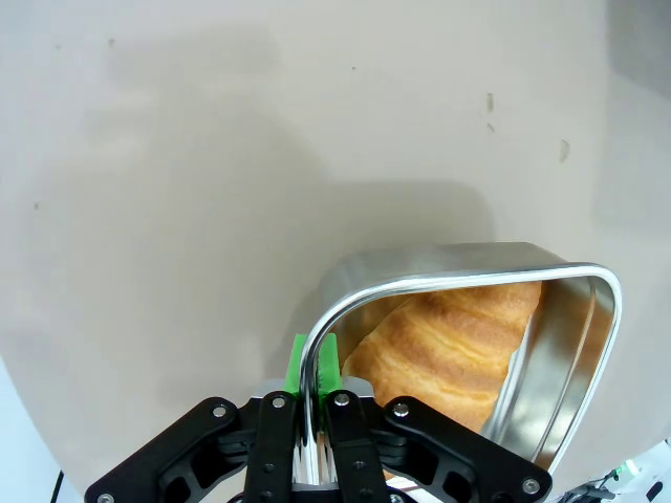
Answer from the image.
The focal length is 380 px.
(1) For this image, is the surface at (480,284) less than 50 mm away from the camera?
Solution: no
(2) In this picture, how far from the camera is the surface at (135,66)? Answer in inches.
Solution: Somewhere near 5.8 in.
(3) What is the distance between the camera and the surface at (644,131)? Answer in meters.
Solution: That's 0.190 m.
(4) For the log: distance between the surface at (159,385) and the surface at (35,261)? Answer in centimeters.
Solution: Roughly 10.8 cm.
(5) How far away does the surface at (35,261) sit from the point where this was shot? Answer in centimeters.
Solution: The surface at (35,261) sits about 17.1 cm away.
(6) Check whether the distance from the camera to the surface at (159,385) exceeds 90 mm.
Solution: yes
